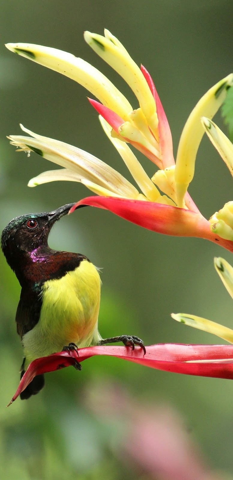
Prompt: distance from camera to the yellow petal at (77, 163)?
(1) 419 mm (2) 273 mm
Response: (2)

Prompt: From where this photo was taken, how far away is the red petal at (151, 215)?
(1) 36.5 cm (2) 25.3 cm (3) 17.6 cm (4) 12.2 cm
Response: (2)

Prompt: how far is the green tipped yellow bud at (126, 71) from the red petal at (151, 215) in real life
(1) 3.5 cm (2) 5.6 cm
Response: (2)

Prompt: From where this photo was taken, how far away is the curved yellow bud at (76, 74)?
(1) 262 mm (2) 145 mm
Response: (1)

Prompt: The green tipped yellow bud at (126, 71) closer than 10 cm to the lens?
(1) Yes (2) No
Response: (2)

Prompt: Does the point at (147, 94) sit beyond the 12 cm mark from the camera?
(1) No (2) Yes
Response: (2)

